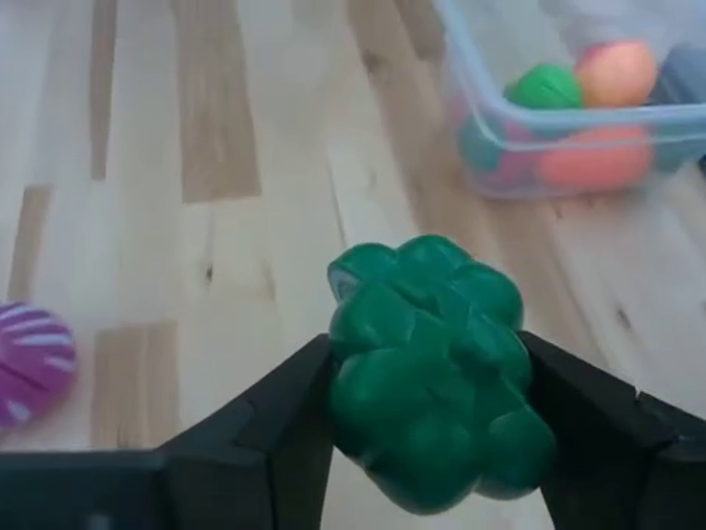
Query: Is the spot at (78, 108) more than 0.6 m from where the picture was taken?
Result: No
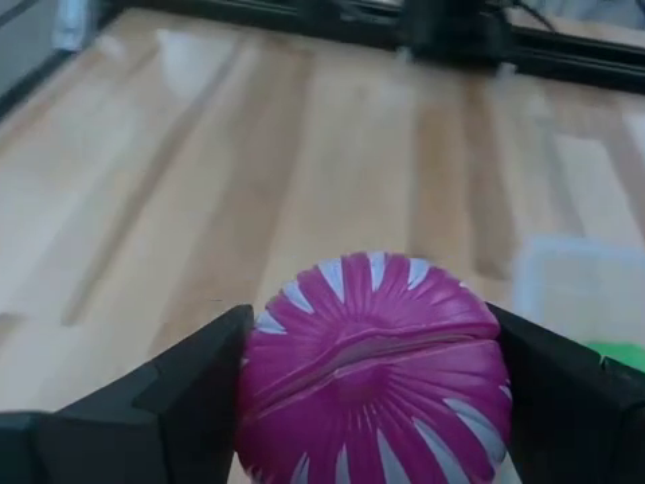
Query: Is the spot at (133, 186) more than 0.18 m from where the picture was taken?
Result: Yes
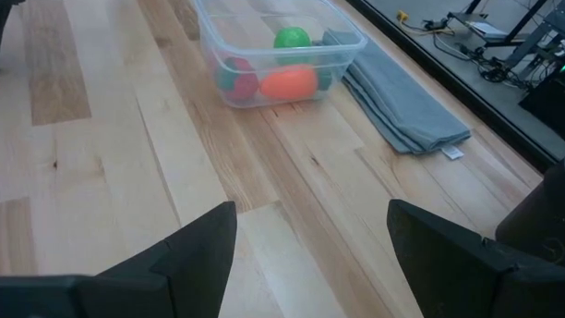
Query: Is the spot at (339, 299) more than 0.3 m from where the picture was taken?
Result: No
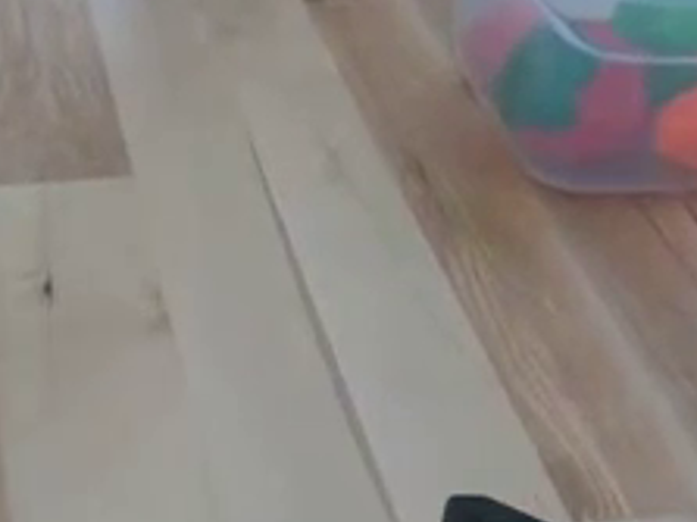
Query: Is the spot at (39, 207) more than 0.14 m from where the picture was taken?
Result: Yes
